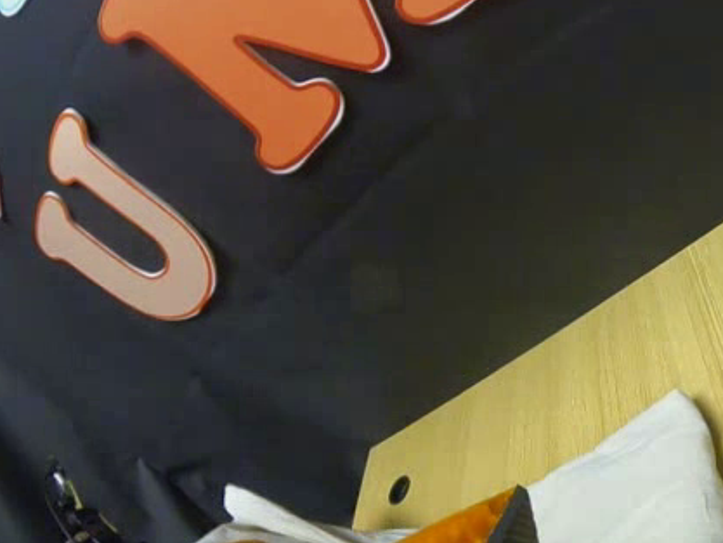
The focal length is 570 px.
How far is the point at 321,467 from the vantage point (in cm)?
91.8

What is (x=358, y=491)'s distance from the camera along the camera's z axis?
92.4cm

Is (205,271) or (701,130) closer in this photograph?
(701,130)

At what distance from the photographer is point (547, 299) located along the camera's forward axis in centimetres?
58.6

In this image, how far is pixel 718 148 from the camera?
41.5cm

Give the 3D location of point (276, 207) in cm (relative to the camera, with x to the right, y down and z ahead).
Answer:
(-9.2, -7.0, 57.0)

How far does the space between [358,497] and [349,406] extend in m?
0.251

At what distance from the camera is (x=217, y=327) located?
0.736 m

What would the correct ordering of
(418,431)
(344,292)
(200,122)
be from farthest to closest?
(418,431)
(344,292)
(200,122)

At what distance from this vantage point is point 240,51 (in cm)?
45.7

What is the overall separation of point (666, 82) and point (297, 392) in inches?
25.78

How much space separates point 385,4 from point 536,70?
0.142 meters

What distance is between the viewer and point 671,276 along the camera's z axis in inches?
19.61

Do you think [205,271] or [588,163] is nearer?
[588,163]

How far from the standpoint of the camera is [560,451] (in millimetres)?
482

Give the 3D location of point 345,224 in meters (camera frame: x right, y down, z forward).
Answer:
(-0.017, -0.052, 0.568)

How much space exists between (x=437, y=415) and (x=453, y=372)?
0.312ft

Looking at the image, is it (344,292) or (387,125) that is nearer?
(387,125)

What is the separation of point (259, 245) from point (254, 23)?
0.864 ft

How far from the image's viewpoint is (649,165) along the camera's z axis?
1.465ft

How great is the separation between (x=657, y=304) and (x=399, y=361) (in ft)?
1.121

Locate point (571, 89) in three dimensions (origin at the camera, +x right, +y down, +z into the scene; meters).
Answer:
(0.163, -0.174, 0.415)

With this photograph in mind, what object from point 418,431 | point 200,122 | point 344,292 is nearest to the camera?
point 200,122
